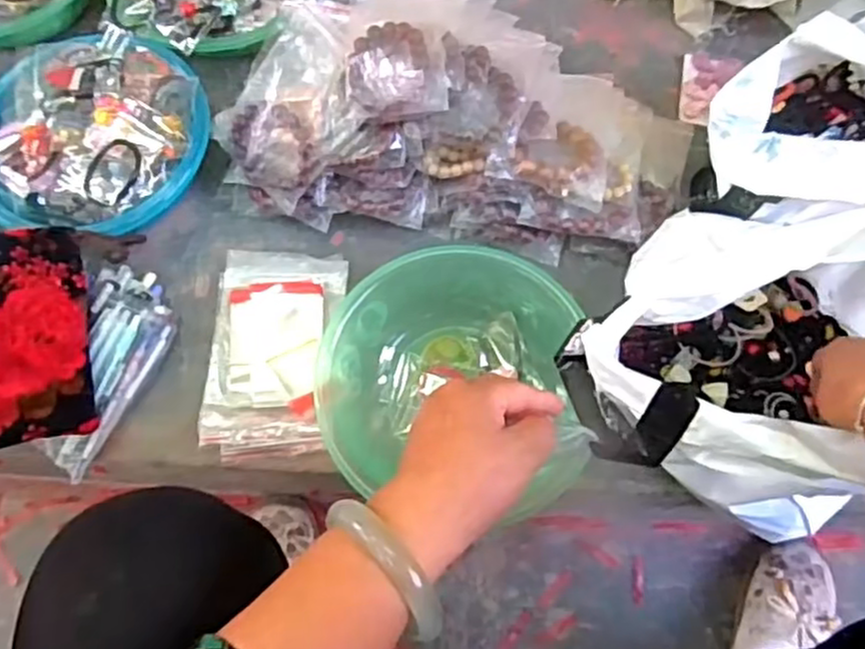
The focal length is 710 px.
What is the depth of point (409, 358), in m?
0.59
